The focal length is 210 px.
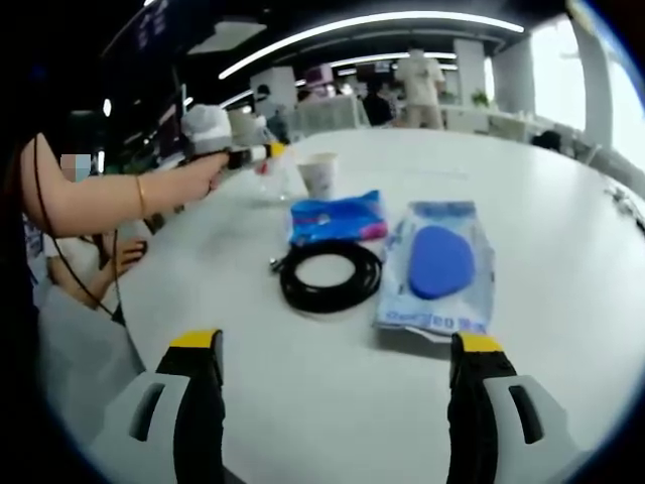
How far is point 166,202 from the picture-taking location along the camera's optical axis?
0.690ft

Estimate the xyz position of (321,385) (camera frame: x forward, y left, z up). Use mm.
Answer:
(142, 8, -115)

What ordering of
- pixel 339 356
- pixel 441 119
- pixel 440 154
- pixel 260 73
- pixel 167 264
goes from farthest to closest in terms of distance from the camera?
pixel 260 73 > pixel 441 119 > pixel 440 154 > pixel 167 264 > pixel 339 356

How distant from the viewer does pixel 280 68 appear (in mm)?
4246

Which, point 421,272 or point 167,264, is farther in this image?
point 167,264

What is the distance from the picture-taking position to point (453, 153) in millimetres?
515

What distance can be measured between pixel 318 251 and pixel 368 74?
339.6 centimetres

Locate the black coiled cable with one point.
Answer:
(331,274)

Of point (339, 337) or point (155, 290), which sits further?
point (155, 290)

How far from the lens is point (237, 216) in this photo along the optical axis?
41.5 cm

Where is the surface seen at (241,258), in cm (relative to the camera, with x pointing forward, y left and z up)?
(29.5, 13.3, -2.6)

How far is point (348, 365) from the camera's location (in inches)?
6.03

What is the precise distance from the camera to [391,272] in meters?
0.212

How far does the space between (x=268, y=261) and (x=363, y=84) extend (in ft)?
11.217

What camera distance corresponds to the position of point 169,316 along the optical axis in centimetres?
21.9

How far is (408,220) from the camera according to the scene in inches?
10.86

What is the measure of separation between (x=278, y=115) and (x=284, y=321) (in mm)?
3603

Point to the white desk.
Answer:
(564, 202)

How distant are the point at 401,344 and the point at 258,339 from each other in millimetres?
133
